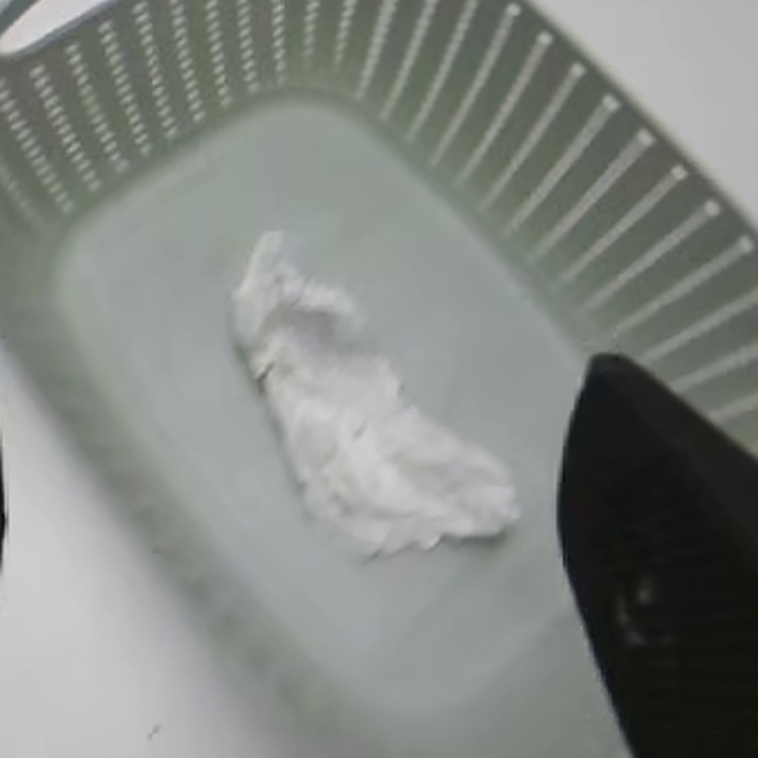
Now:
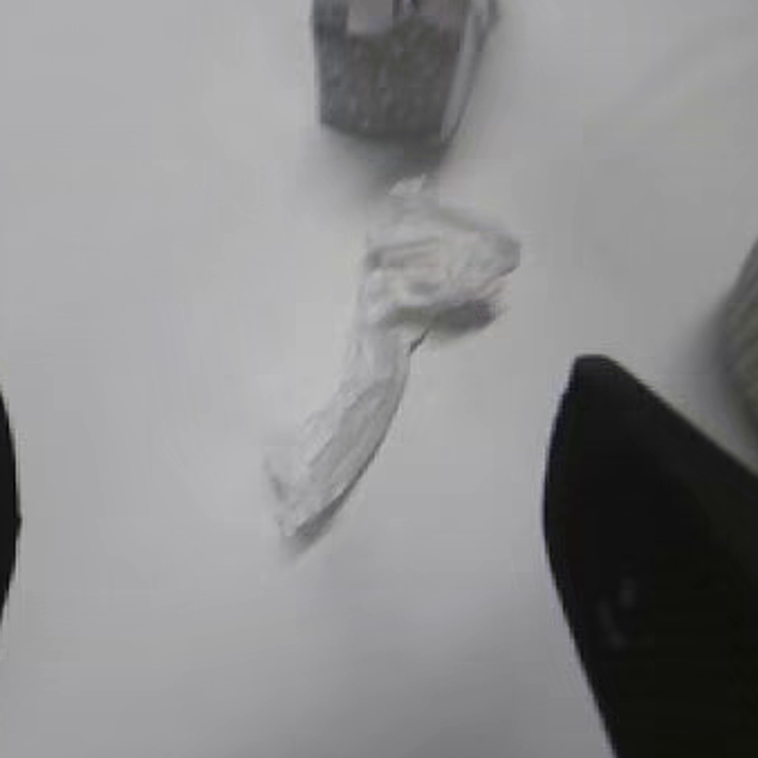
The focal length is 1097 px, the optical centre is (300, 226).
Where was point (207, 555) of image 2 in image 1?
out of view
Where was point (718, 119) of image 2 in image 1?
hidden
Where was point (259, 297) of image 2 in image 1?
out of view
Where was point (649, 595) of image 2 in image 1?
on the gripper
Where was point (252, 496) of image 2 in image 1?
out of view
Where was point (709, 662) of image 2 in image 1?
on the gripper
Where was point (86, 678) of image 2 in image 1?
out of view
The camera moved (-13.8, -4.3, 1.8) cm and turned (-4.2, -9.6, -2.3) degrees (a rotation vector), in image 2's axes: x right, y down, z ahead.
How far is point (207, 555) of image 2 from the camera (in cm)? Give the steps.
Same point in image 1: out of view, so can't triangulate
Depth by eye ≈ 29.5 cm
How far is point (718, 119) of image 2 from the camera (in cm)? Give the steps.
Same point in image 1: hidden, so can't triangulate
Depth by eye ≈ 32.6 cm
